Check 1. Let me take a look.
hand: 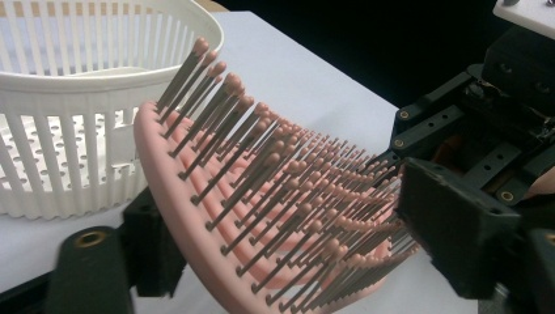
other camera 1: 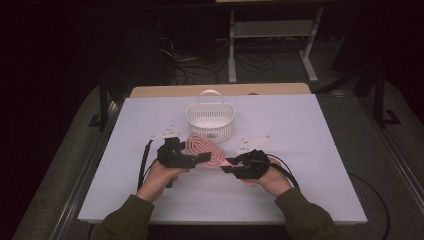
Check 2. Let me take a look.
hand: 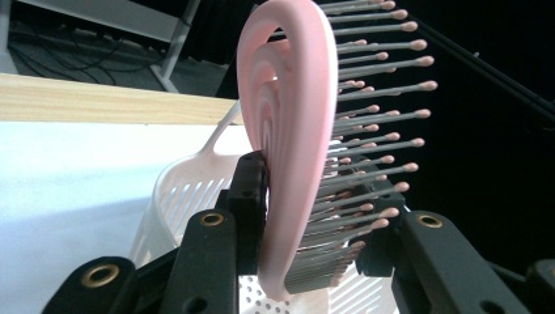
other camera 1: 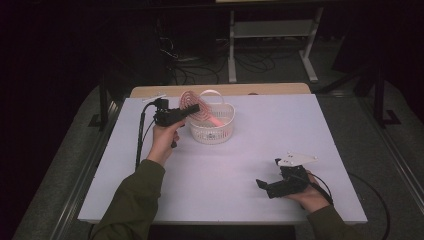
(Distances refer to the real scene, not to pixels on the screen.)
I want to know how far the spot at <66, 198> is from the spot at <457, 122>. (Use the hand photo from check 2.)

Somewhere around 1.248 metres.

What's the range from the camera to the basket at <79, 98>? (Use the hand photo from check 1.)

0.113 metres from the camera.

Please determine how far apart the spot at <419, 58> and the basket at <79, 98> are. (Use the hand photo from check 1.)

1.072 metres or so.

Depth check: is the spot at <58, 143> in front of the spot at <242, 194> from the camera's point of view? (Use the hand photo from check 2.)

No

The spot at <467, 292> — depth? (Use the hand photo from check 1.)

That's 0.066 metres.

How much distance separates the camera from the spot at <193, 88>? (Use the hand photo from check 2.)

1.920 metres.

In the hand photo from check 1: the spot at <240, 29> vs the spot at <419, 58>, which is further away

the spot at <419, 58>

